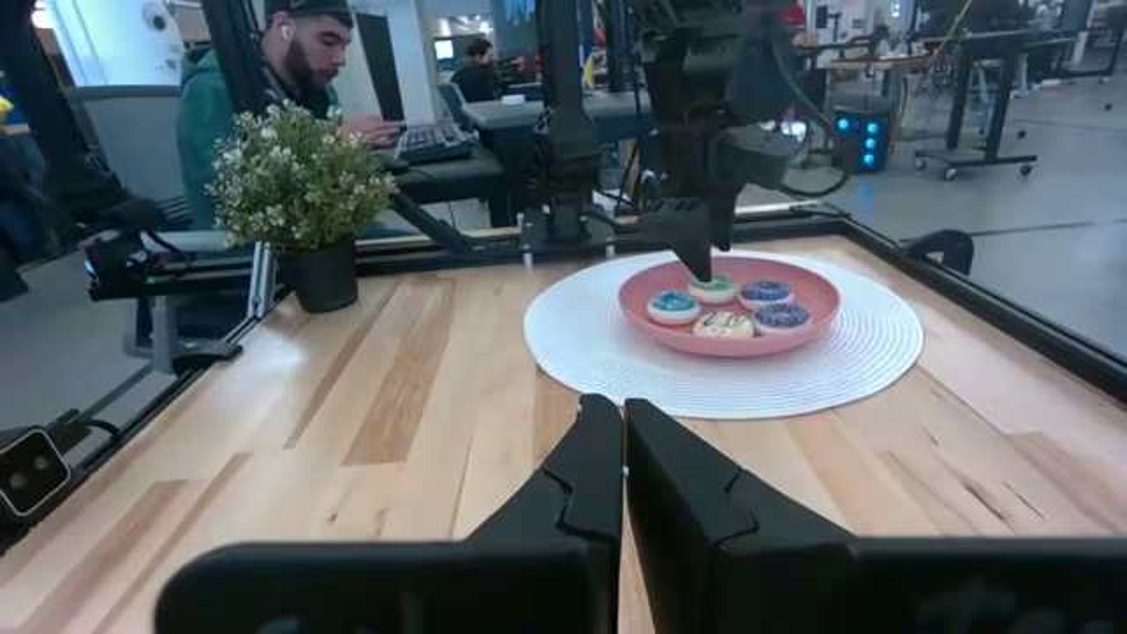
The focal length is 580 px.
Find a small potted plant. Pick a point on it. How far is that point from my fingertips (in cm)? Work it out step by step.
Where the fingertips would meet: pixel (620, 421), depth ≈ 10.9 cm
Small potted plant: pixel (303, 187), depth ≈ 55.4 cm
Forward = object depth - fingertip depth = 55.4 - 10.9 = 44.5 cm
Right of the fingertips ≈ -26.4 cm
Down from the fingertips ≈ -15.0 cm
Straight-line distance = sqrt(forward^2 + right^2 + down^2) = sqrt(44.5^2 + (-26.4)^2 + (-15.0)^2) = 53.9 cm
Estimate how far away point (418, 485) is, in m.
0.367
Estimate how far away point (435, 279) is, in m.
0.712
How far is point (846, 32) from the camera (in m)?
3.512
